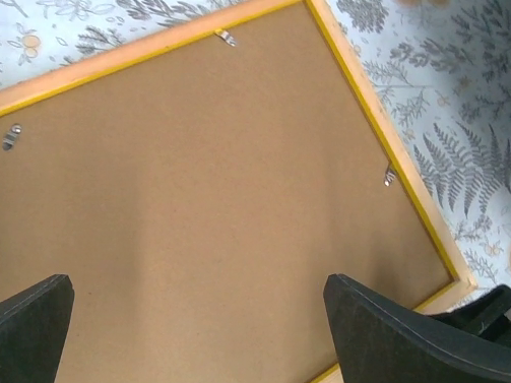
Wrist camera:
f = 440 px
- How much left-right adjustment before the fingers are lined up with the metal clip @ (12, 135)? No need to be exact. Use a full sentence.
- I need to move sideways to line up with the metal clip @ (12, 135), and the move is 15 cm left.
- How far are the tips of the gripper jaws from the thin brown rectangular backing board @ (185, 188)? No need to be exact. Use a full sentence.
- The thin brown rectangular backing board @ (185, 188) sits 23 cm from the gripper's fingertips.
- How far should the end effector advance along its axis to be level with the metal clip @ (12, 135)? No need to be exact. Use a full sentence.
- The approach-axis offset between the TCP and the metal clip @ (12, 135) is 19 cm.
